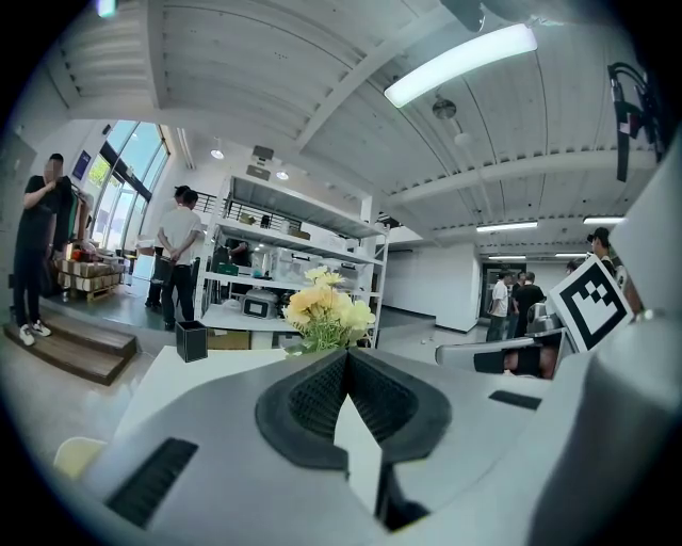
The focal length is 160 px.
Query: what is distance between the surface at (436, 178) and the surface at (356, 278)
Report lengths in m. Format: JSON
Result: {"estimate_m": 2.04}
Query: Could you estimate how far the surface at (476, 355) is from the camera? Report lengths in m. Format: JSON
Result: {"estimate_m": 0.11}
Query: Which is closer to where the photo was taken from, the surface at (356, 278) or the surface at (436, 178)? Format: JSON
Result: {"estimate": "surface at (356, 278)"}
